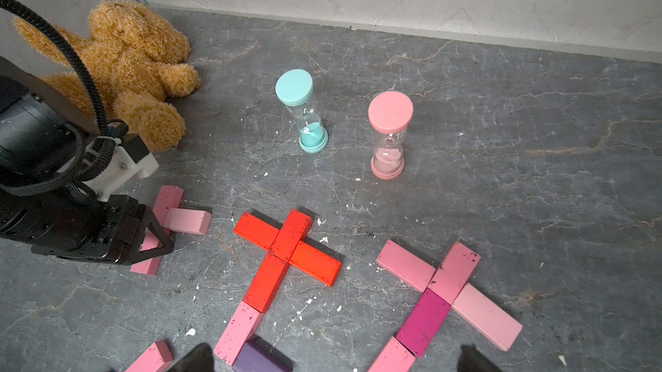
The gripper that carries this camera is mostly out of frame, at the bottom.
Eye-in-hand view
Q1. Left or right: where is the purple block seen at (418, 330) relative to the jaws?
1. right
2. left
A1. 1

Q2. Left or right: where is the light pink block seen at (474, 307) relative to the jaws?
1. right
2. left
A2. 1

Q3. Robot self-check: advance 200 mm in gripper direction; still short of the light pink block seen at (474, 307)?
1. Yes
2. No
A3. 2

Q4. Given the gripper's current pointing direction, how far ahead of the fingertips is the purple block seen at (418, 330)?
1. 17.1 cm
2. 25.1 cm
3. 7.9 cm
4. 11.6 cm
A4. 4

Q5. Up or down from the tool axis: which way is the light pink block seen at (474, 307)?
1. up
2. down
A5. 2

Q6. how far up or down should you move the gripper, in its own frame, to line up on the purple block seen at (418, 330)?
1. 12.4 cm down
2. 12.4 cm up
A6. 1

